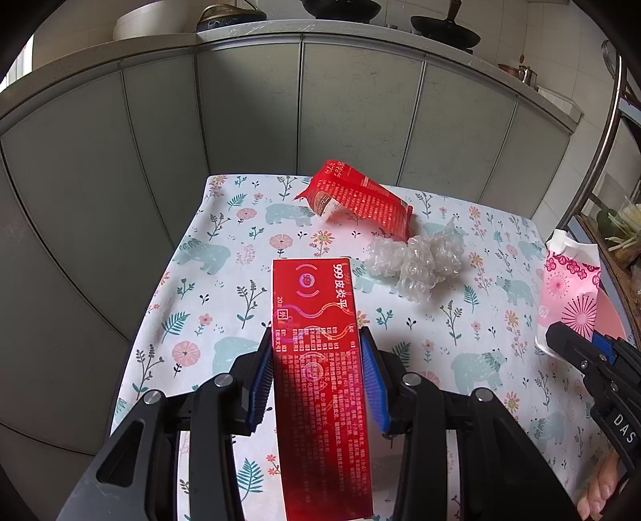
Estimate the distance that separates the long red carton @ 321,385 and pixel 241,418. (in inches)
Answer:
1.7
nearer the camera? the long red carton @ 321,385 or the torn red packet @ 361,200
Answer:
long red carton
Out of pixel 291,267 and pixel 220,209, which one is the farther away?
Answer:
pixel 220,209
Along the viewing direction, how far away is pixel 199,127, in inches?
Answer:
29.2
